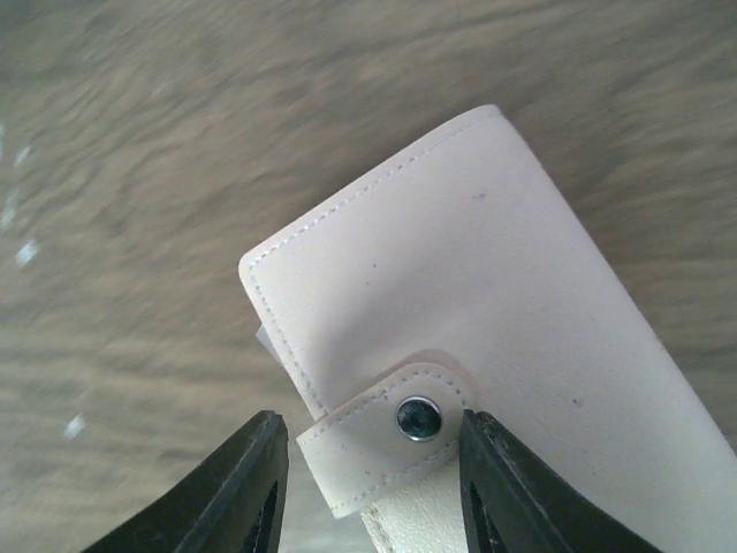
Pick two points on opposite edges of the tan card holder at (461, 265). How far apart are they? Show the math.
True size ≈ 7.8 cm
Opposite edges: (330, 509), (635, 306)
Apparent size = √((635 − 330)² + (509 − 306)²) = 366 px
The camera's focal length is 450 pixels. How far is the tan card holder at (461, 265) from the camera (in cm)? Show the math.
Depth = focal length × true size / apparent size = 450 × 7.8 / 366 = 9.6 cm
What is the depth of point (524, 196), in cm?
9.4
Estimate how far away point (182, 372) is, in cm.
14.1
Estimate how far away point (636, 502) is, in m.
0.087
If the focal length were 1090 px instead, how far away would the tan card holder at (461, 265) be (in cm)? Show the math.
Depth = focal length × true size / apparent size = 1090 × 7.8 / 366 = 23.2 cm
